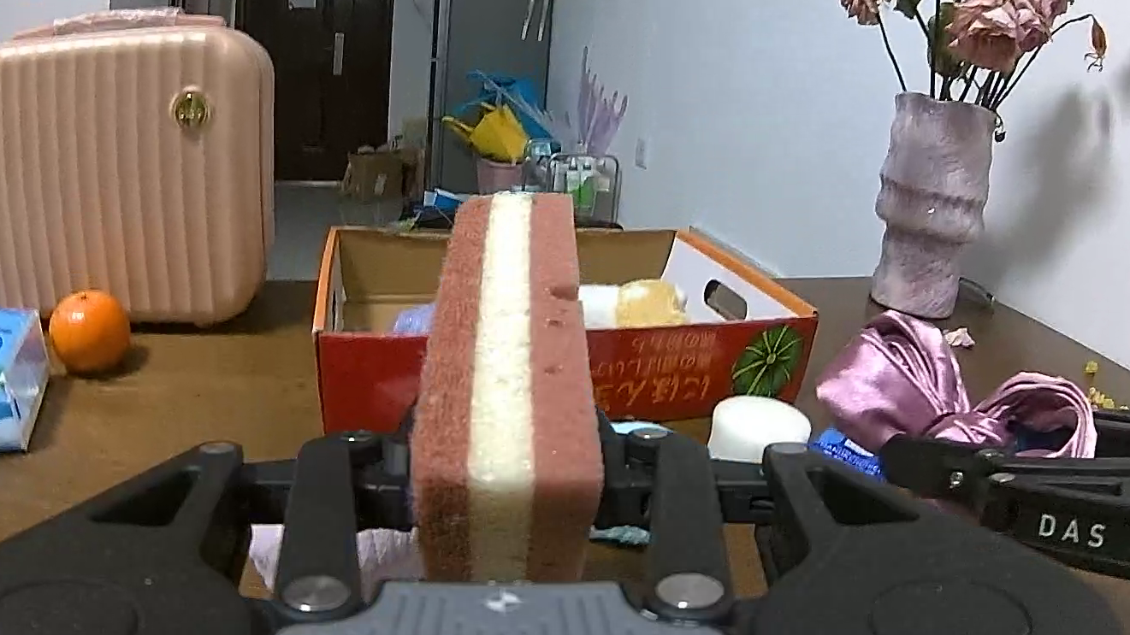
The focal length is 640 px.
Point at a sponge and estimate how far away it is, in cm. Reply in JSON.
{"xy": [505, 397], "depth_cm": 11.0}
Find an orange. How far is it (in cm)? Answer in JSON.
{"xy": [91, 331], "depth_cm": 37.9}
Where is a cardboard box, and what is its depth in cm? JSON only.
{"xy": [666, 374], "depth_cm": 38.7}
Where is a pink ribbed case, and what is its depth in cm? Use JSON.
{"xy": [108, 175], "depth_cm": 41.8}
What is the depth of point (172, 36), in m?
0.406
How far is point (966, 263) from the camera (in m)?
0.756
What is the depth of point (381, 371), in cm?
34.5
